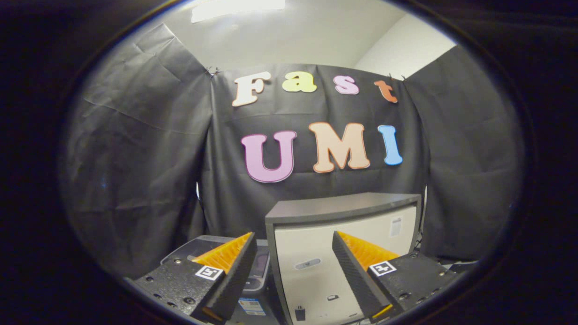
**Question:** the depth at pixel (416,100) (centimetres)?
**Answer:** Its depth is about 91.8 centimetres.

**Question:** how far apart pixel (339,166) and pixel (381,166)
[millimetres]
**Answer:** roughly 275 millimetres

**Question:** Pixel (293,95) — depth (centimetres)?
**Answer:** Close to 85.6 centimetres.

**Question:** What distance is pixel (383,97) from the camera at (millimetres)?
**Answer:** Looks like 898 millimetres.

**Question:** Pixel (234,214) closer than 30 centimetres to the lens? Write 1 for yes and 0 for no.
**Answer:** 0

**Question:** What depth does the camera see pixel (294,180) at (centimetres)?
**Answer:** Its depth is about 75.0 centimetres.

